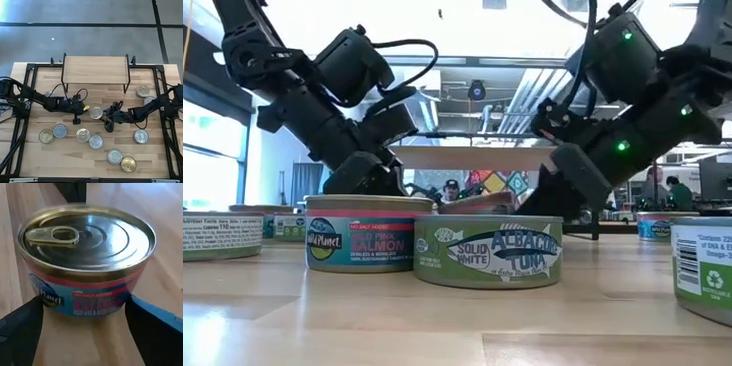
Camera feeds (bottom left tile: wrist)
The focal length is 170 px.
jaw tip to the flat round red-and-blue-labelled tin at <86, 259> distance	3.3 cm
